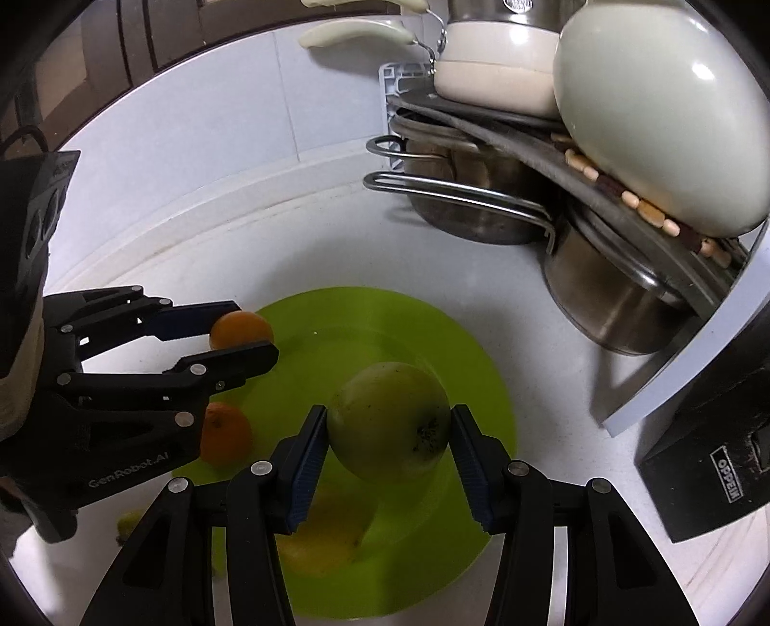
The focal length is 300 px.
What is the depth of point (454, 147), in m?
0.202
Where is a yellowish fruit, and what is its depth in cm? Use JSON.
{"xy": [327, 535], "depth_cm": 10.1}
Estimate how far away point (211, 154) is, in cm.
28.4
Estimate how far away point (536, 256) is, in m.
0.266
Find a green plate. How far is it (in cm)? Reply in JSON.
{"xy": [462, 347], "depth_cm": 18.6}
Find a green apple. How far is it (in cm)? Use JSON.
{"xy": [389, 425], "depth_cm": 9.4}
